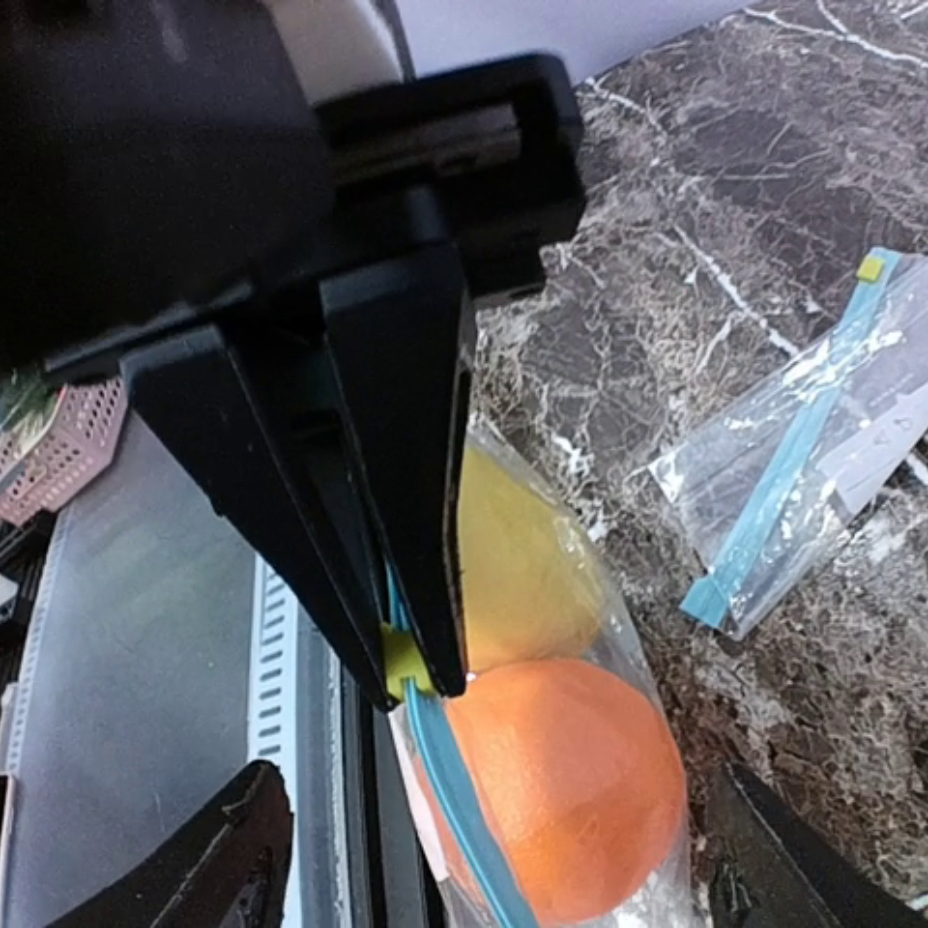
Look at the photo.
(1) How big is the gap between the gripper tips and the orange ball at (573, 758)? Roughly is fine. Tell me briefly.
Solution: 2 inches, roughly.
